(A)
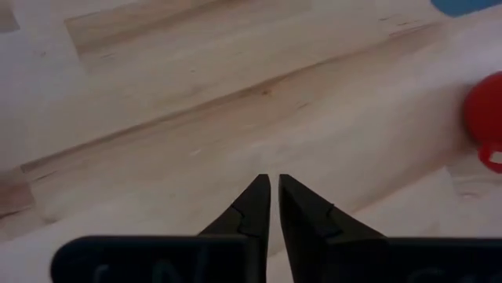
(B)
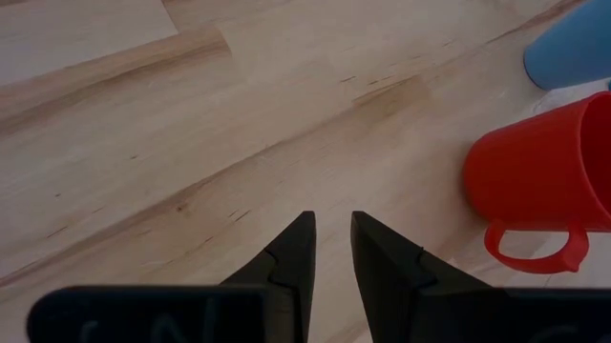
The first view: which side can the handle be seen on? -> right
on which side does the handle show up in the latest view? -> right
